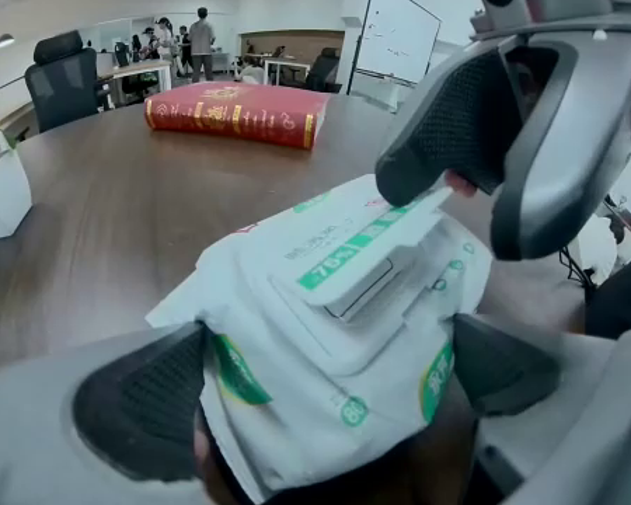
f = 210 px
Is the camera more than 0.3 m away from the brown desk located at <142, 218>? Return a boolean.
False
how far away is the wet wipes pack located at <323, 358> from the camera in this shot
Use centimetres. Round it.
8 cm
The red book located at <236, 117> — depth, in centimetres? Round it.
24 cm
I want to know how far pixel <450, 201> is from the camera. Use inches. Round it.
9 in
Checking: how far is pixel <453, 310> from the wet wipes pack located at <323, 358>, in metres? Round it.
0.07 m
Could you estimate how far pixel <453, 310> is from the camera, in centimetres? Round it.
10 cm
